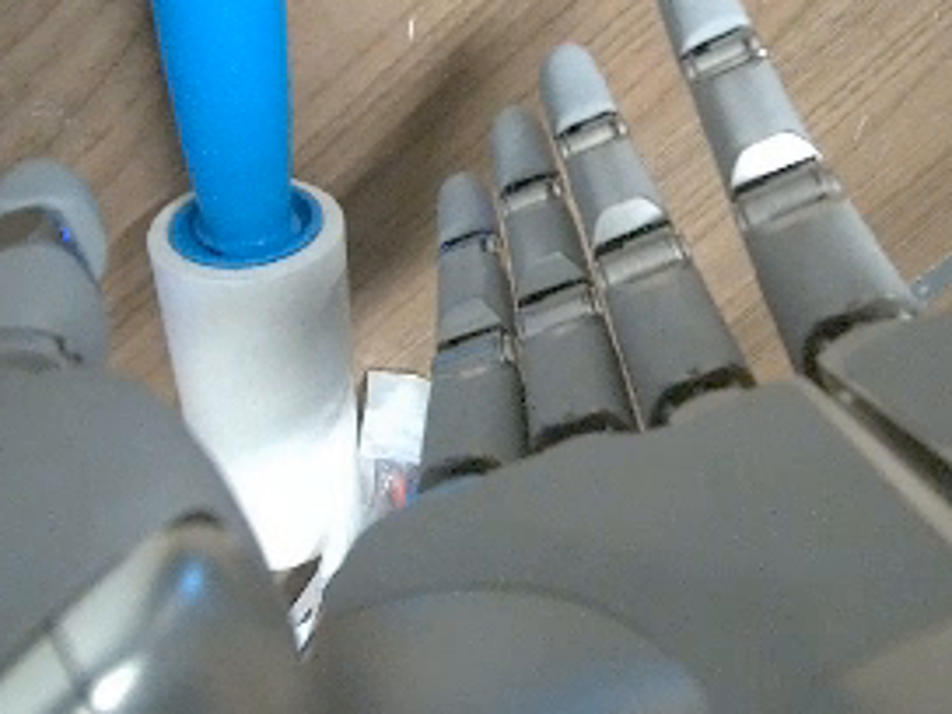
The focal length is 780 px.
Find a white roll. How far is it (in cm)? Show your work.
Pixel: (253, 316)
Endpoints: (181, 388), (352, 373)
Size in pixels = √((352 − 181)² + (388 − 373)²) = 172 px
Real size ≈ 4.5 cm
Distance = focal length × real size / size in pixels = 780 × 4.5 / 172 = 20.4 cm
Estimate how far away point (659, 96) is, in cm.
25.3
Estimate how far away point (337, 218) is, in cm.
20.8
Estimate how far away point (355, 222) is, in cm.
24.1
